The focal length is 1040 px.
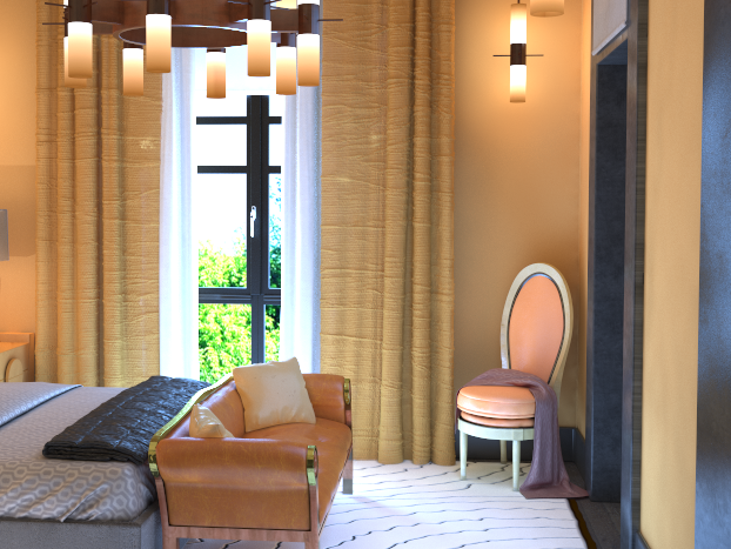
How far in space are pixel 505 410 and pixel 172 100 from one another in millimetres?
2547

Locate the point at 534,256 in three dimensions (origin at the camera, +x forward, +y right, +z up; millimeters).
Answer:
(5988, 963, 102)

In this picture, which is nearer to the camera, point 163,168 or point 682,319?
point 682,319

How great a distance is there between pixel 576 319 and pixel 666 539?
2408 millimetres

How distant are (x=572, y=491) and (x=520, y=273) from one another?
1245 mm

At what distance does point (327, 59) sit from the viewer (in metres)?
5.84

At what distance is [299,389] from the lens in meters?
5.10

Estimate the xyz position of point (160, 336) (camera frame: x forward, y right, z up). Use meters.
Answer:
(6.02, -1.19, -0.36)

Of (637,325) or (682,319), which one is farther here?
(637,325)

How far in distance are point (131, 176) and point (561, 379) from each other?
8.77ft

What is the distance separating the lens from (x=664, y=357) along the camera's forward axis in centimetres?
373

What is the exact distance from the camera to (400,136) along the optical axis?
5.77 m

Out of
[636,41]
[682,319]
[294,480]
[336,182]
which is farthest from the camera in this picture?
[336,182]

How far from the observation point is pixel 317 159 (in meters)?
5.98

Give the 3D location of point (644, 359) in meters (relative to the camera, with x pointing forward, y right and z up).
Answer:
(4.09, 1.08, -0.33)

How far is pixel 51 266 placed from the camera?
6.04 metres

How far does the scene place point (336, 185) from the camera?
5.89 meters

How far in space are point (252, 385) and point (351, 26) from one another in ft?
7.00

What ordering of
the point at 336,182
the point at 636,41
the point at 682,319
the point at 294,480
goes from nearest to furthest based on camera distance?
the point at 682,319
the point at 294,480
the point at 636,41
the point at 336,182

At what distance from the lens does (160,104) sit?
5.93 meters

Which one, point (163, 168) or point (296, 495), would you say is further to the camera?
point (163, 168)

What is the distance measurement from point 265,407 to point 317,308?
1.16m

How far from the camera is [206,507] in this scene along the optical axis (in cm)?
385
